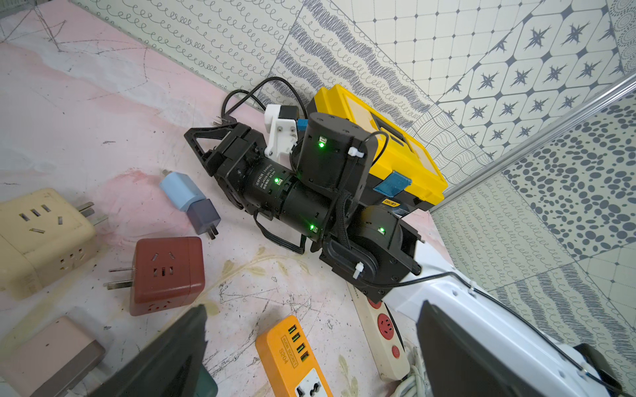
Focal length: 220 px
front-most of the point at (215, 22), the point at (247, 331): The point at (247, 331).
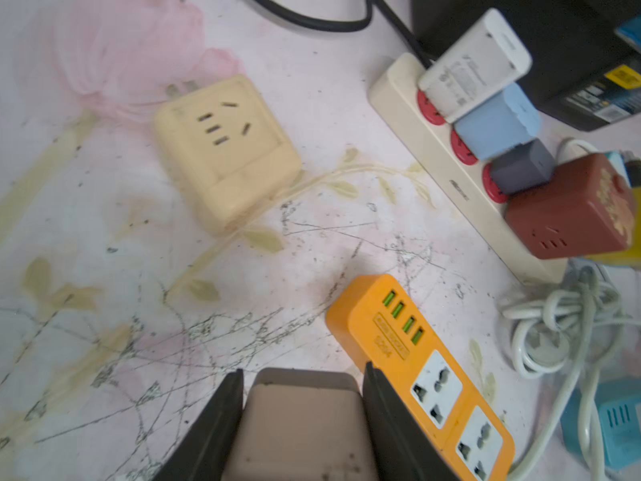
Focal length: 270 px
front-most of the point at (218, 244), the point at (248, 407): The point at (248, 407).
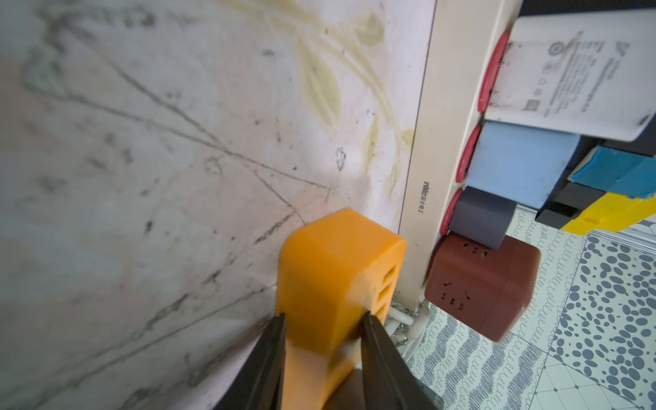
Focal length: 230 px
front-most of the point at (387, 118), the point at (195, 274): The point at (195, 274).
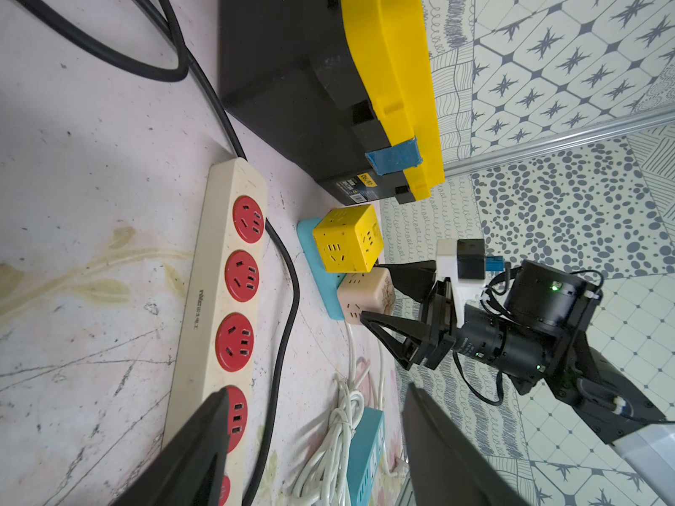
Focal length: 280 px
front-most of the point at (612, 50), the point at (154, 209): The point at (154, 209).
